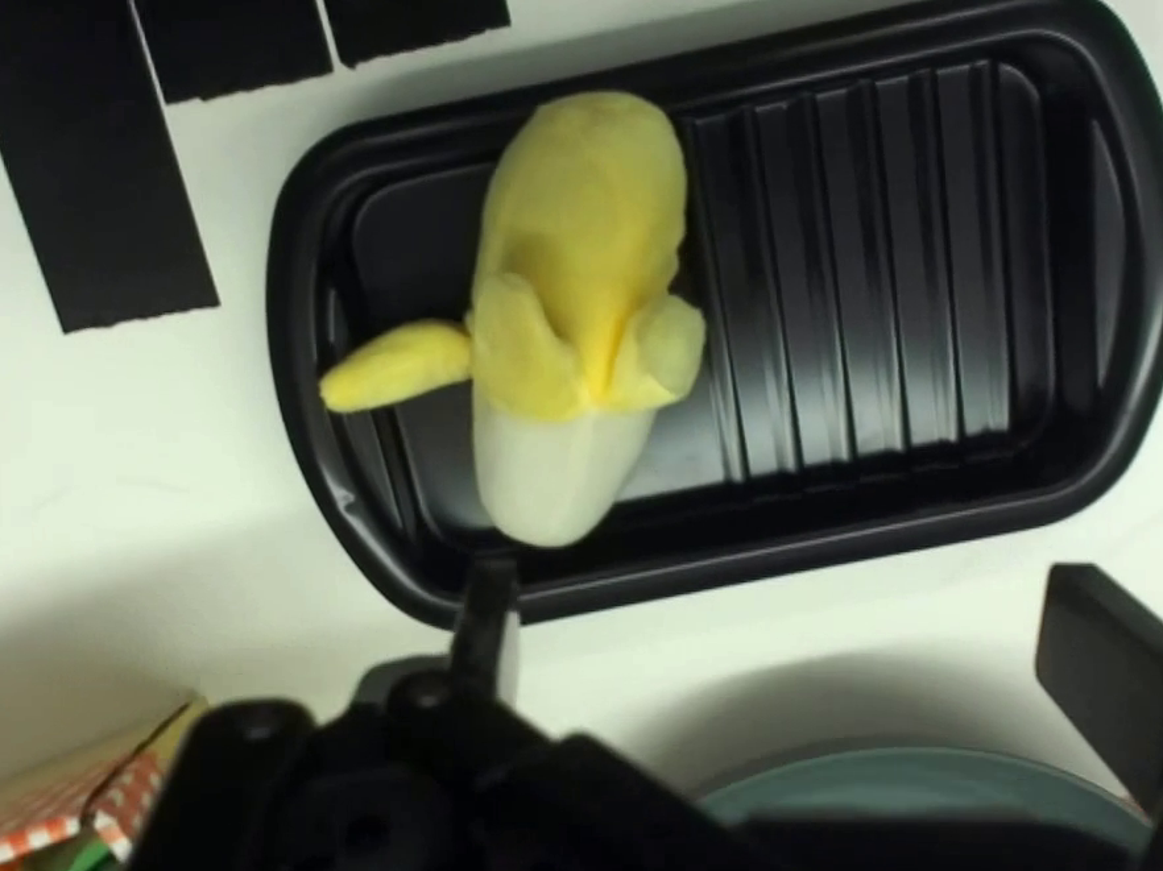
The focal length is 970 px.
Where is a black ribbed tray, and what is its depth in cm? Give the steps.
Position in the image: (831, 550)
Edge pixels: (681, 54), (785, 573)
Apparent span = √((785 - 681)² + (573 - 54)²) = 529 px
Real span ≈ 15.1 cm
Distance from the camera = focal length × real span / apparent span = 970 × 15.1 / 529 = 27.7 cm
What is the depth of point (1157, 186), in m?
0.26
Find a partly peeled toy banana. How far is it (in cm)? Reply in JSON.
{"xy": [580, 252], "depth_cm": 22.9}
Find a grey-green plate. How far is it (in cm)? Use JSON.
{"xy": [911, 776], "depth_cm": 33.8}
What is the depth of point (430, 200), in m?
0.29
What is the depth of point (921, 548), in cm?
29.6
